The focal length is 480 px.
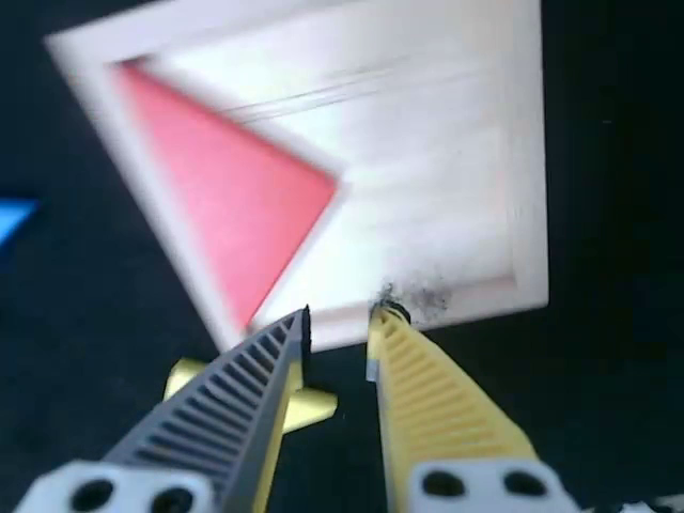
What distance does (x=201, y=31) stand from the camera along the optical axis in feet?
0.467

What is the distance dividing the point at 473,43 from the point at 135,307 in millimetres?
155

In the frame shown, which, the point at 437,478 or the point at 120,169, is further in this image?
the point at 120,169

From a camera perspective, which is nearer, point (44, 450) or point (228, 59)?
point (228, 59)

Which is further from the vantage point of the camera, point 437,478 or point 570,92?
point 570,92

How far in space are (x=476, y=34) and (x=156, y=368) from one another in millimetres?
175

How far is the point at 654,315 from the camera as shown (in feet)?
0.624

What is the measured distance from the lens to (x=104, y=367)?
8.11 inches

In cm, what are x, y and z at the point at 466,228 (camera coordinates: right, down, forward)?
(4.5, -1.0, 17.1)

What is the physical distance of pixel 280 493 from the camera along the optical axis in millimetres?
238

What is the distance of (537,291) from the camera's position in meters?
0.183

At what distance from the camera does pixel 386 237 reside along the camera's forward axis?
0.571 ft

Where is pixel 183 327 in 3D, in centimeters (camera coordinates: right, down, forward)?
(-6.4, 2.9, 19.7)

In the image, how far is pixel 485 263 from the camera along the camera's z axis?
0.178 metres

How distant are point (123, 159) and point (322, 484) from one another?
0.568ft

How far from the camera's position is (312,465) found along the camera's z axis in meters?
0.230

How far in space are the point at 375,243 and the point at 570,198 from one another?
0.069 m

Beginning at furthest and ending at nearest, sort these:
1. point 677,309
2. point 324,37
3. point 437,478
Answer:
point 677,309 → point 324,37 → point 437,478

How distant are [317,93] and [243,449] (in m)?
0.107

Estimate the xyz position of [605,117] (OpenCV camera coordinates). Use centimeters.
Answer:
(8.4, -4.4, 15.4)

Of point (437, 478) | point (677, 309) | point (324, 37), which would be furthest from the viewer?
point (677, 309)

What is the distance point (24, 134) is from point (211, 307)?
0.283 feet

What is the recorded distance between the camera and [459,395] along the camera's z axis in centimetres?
9.7
